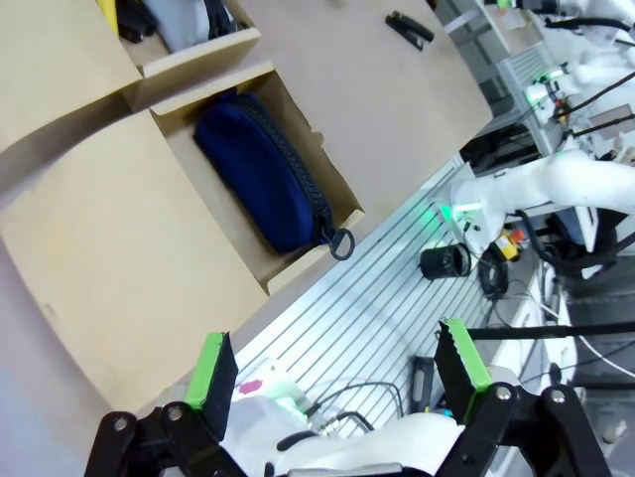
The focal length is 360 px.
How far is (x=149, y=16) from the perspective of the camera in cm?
40.9

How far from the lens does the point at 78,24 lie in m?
0.286

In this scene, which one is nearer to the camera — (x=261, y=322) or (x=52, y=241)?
(x=52, y=241)

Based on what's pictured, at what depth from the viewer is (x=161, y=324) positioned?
1.039ft

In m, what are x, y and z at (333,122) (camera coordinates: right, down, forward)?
(0.028, -0.205, 0.586)

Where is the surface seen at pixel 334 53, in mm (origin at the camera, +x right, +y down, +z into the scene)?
(33, -359, 614)

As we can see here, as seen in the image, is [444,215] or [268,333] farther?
[444,215]

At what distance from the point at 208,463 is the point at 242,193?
41.2cm

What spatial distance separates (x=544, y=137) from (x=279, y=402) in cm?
189.7

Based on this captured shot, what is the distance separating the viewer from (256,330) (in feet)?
1.554

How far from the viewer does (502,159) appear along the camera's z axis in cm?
232.5

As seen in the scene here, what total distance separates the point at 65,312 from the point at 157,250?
109mm

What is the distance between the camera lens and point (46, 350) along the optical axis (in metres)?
0.314

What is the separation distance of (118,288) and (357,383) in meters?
0.551

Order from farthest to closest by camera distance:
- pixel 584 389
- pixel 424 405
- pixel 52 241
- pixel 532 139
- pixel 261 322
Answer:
pixel 532 139 > pixel 584 389 > pixel 424 405 > pixel 261 322 > pixel 52 241

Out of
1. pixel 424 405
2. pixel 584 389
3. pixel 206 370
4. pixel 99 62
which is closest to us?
pixel 206 370

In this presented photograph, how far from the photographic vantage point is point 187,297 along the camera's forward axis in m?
0.335

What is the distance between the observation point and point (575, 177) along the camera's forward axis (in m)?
0.645

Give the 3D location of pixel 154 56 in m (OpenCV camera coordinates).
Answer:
(-0.229, -0.263, 0.422)

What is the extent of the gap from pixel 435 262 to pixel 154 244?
0.669 meters

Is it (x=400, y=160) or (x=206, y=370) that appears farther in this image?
(x=400, y=160)

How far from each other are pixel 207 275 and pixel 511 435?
0.312 meters

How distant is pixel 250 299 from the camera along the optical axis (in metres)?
0.371
